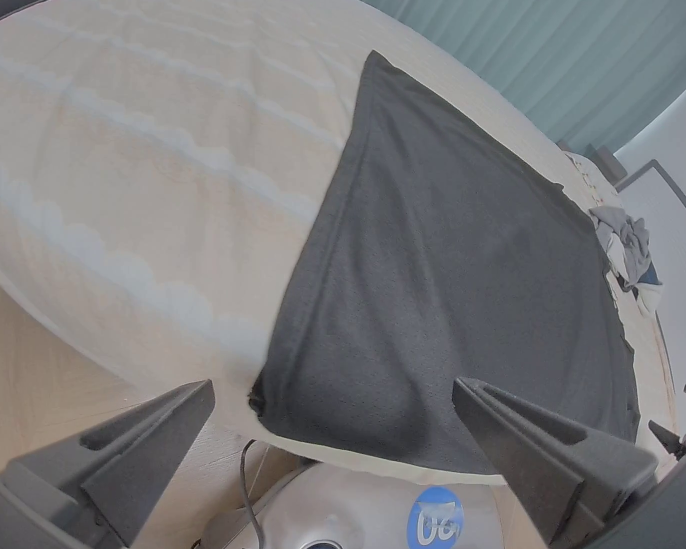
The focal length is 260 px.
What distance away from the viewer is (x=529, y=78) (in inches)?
42.06

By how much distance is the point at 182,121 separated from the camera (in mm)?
126

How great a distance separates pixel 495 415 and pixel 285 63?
0.304 metres

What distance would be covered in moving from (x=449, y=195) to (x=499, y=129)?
1.442 ft

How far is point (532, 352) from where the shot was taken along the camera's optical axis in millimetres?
170

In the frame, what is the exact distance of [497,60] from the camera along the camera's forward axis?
1055mm

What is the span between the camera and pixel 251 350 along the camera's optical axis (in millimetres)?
102

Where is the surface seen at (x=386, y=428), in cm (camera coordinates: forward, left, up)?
(11.6, -2.2, -7.4)

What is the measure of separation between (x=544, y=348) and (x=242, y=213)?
0.790 ft

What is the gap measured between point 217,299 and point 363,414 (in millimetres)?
83

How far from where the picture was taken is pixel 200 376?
0.100 m

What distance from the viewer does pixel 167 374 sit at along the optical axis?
99 mm

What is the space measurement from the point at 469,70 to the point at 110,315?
137.5cm

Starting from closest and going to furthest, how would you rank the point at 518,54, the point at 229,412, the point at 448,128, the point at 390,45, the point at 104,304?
the point at 104,304, the point at 229,412, the point at 448,128, the point at 390,45, the point at 518,54

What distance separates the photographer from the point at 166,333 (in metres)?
0.093

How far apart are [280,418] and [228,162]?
133 millimetres

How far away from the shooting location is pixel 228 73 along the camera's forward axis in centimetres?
16.2

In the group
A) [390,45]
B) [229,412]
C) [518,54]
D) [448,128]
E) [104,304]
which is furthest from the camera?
[518,54]

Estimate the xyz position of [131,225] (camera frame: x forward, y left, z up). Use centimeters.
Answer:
(9.4, 9.5, 2.1)

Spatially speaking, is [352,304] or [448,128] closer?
[352,304]

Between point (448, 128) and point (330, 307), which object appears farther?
point (448, 128)

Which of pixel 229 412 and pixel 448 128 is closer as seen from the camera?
pixel 229 412

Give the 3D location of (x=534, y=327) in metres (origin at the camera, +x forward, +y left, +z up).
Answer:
(0.184, -0.156, -0.045)
